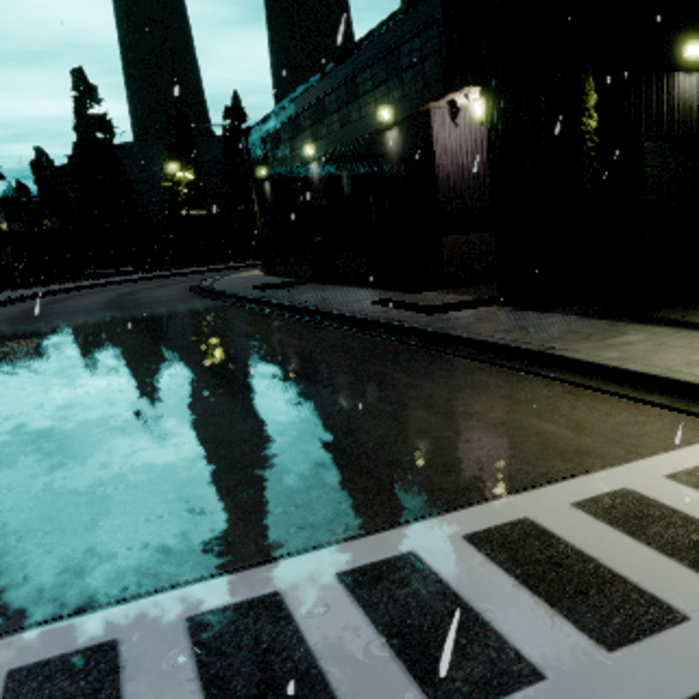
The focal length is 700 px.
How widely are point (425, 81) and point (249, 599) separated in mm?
18011

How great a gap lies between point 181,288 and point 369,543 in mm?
38016

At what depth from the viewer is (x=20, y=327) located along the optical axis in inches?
1100

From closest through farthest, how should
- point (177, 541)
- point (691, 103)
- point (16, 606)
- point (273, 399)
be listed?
point (16, 606) < point (177, 541) < point (273, 399) < point (691, 103)

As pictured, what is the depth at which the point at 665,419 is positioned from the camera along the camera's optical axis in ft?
25.0

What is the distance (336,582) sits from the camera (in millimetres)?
4965

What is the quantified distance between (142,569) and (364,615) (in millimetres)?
2080

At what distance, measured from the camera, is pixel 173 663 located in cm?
428

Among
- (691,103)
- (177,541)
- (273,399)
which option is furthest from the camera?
(691,103)

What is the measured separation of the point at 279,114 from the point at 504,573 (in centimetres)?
3296

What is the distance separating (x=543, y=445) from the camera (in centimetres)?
728

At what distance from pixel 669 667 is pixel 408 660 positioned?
147 cm

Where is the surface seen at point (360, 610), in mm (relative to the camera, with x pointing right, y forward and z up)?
(84, 4526, -1754)

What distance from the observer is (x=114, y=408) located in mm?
11849

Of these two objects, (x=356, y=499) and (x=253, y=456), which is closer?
(x=356, y=499)

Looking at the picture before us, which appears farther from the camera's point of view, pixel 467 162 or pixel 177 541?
pixel 467 162

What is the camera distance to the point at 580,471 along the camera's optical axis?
20.9 ft

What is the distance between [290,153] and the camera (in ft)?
114

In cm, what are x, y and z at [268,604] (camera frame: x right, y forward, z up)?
(-54, 481, -178)

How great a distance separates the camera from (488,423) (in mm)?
8345

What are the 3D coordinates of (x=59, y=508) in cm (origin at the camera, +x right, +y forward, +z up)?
(-284, 737, -164)

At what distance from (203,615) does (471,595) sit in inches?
72.3
